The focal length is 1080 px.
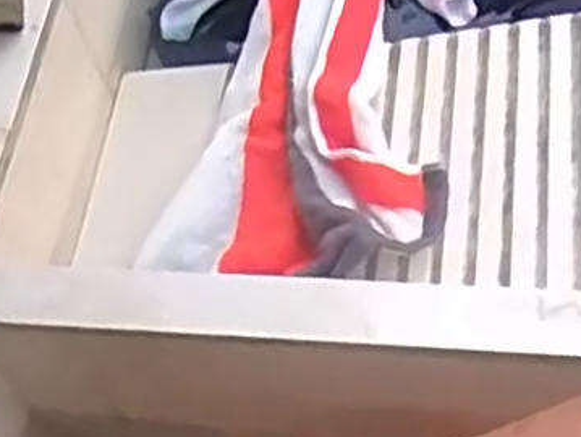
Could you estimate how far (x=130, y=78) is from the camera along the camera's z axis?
2.586ft

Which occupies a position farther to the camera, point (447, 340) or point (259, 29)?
point (259, 29)

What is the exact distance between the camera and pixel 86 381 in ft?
1.996

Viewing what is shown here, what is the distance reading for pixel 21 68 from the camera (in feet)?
2.128

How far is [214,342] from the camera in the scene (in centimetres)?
54.1

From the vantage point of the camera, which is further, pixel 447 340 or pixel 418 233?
pixel 418 233

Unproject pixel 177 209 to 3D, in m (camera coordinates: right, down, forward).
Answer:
(-0.071, -0.006, 0.676)

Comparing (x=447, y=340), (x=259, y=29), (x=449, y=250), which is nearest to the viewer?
(x=447, y=340)

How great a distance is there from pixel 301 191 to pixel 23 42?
191 mm

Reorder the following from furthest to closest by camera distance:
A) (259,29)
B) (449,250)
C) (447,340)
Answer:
1. (259,29)
2. (449,250)
3. (447,340)

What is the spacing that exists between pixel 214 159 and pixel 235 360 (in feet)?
0.578

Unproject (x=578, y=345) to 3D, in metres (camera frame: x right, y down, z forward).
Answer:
(0.136, 0.060, 0.503)

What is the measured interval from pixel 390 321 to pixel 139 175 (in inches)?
12.77

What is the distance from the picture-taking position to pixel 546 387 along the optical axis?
52.1 cm

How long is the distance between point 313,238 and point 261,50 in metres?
0.167

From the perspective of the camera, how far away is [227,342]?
539mm

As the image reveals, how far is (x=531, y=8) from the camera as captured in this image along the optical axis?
71.6 cm

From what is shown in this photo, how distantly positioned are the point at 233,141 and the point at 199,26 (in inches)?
5.10

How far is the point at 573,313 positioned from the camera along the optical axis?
51.8 centimetres

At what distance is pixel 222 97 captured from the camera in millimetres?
763

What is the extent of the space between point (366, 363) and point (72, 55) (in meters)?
0.312

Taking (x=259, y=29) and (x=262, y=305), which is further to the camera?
(x=259, y=29)

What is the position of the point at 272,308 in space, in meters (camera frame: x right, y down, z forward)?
(-0.009, 0.044, 0.531)
